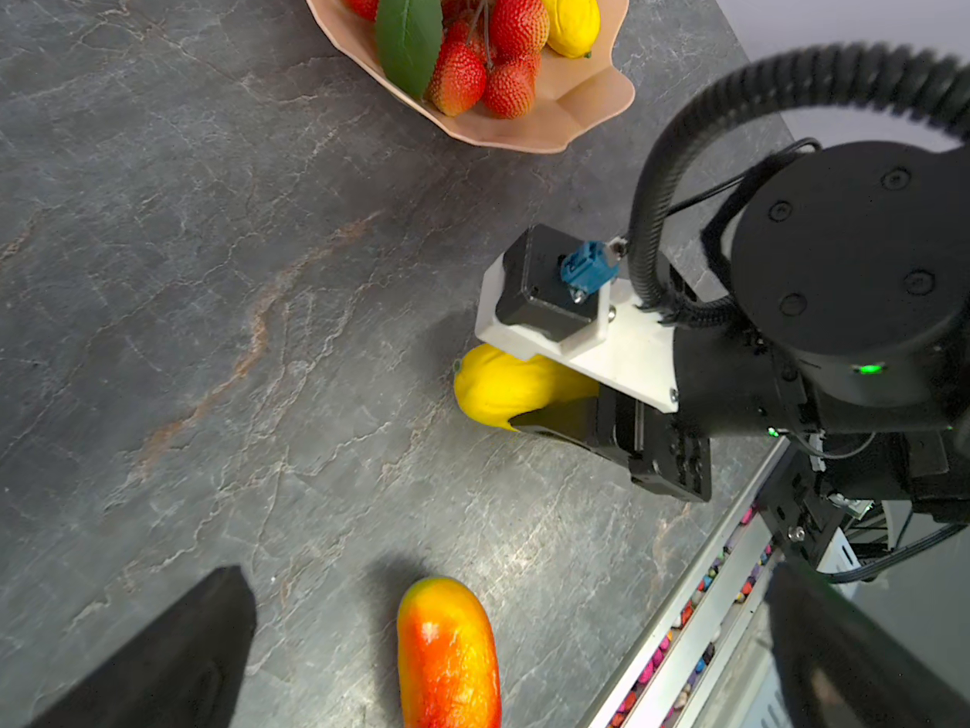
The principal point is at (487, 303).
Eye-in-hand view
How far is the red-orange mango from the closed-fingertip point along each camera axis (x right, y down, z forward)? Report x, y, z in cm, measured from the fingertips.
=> (-2.1, 10.5, 14.0)
